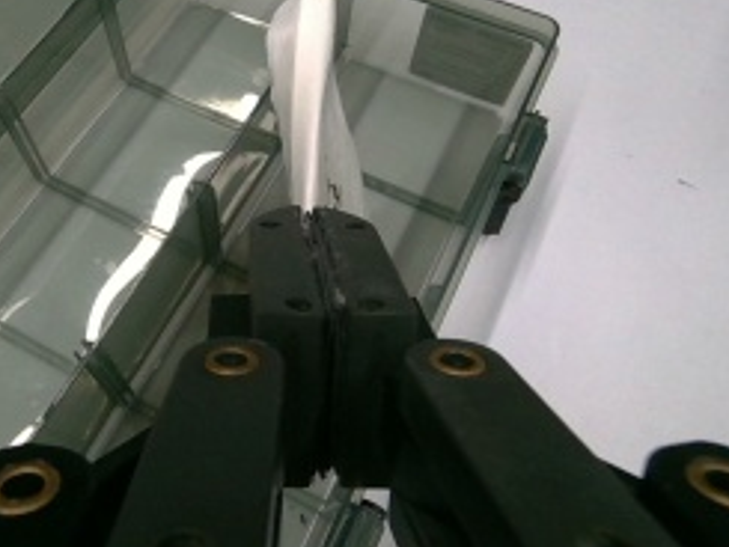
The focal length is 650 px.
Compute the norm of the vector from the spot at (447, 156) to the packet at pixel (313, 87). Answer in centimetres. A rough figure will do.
I get 10 centimetres.
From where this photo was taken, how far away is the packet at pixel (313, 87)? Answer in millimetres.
The depth is 131 millimetres.
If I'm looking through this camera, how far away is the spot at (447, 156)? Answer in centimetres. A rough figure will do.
22 centimetres or so.
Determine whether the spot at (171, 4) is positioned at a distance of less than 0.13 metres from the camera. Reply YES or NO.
NO
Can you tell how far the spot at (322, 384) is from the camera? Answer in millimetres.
About 86 millimetres.
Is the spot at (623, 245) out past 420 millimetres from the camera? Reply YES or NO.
NO
